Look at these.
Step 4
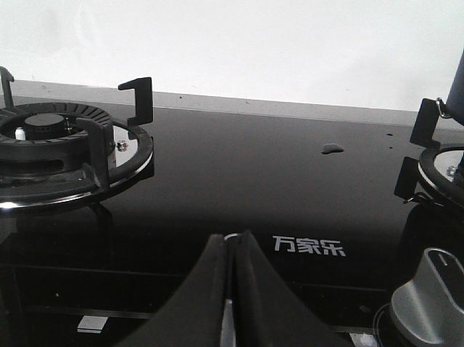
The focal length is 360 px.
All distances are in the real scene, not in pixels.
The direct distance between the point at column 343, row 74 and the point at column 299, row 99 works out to 0.074 m.
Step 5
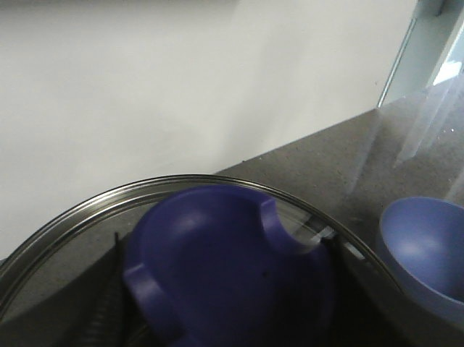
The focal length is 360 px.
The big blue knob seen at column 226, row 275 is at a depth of 0.104 m.
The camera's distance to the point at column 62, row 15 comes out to 0.294 m.
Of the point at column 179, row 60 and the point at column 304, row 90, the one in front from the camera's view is the point at column 179, row 60.
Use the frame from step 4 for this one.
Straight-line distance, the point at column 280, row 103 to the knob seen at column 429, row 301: 0.404 m.
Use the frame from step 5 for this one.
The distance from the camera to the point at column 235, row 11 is 0.403 m.
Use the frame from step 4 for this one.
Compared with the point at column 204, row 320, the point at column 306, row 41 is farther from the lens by 0.455 m.
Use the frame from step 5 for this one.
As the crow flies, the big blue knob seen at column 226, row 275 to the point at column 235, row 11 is 0.360 m.
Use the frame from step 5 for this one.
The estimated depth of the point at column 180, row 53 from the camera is 0.384 m.
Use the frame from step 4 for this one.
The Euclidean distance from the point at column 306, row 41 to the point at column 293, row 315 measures 0.505 m.
